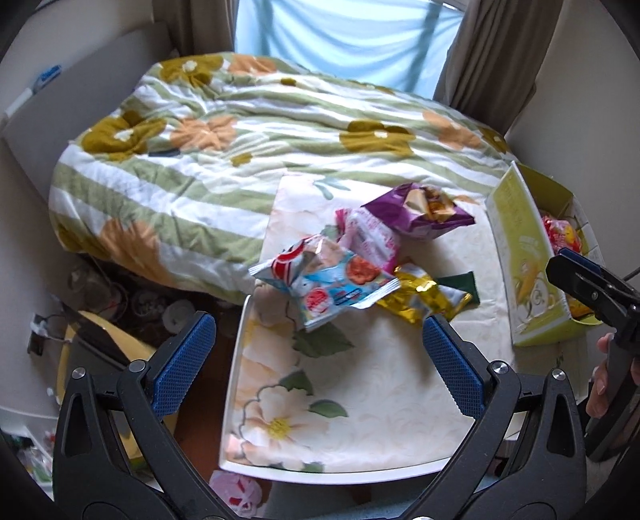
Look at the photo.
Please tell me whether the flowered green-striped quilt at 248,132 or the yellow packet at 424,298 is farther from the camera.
The flowered green-striped quilt lies farther out.
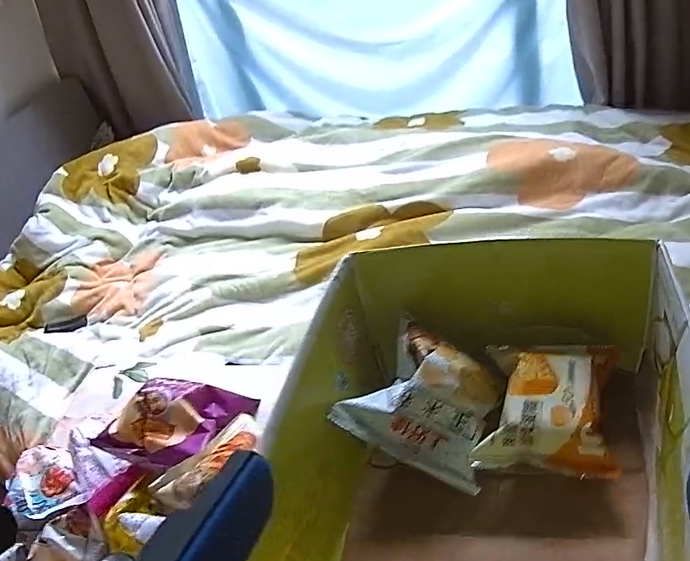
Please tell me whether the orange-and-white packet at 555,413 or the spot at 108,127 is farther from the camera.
The spot at 108,127 lies farther out.
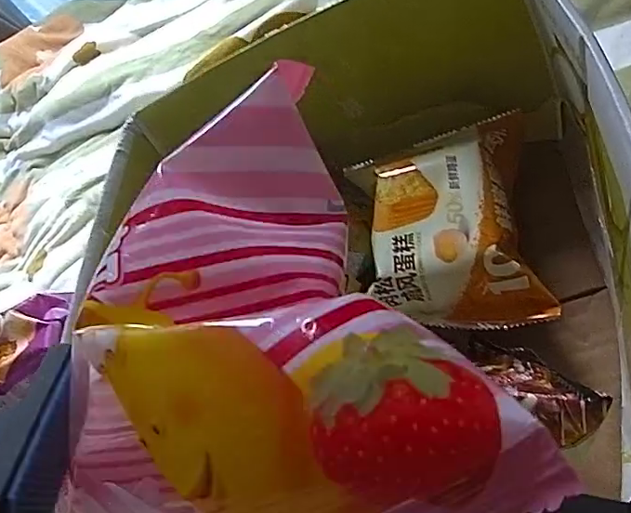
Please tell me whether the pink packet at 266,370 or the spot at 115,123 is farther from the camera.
The spot at 115,123 lies farther out.
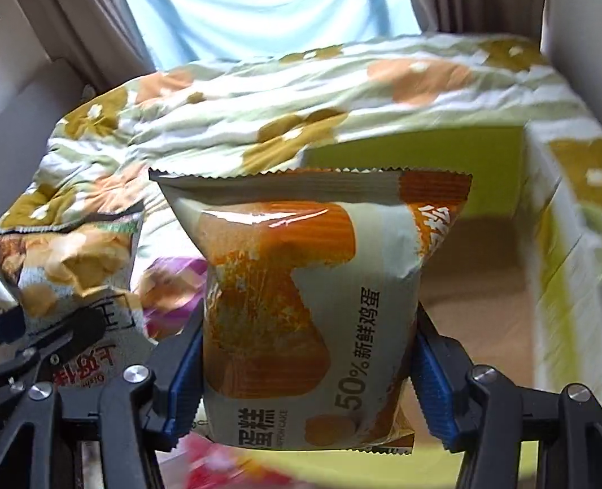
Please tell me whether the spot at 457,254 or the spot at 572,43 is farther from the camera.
The spot at 572,43 lies farther out.
